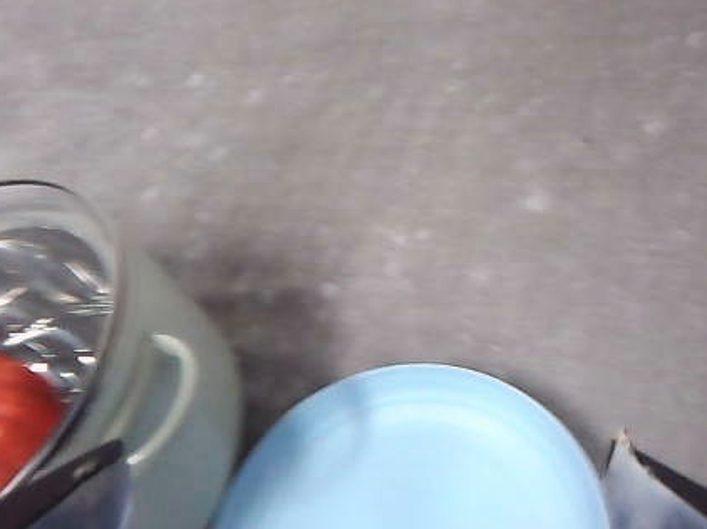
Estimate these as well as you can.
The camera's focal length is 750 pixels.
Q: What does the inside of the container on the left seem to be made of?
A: Shiny metal or foil
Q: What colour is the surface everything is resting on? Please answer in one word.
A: Grey
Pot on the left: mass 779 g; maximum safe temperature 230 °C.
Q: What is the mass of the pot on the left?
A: The pot on the left has a mass of 779 g.
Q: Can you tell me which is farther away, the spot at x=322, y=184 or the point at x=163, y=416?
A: The spot at x=322, y=184
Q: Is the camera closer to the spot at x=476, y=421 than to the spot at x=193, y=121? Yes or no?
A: Yes
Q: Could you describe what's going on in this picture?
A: A light blue round plate and a pale grey-green pot with a handle sit on a mottled grey surface. The pot has a clear rim and a shiny interior, with something red visible inside it. The tips of a gripper show at the lower left and lower right edges.
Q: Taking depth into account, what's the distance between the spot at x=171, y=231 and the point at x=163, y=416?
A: About 0.266 m
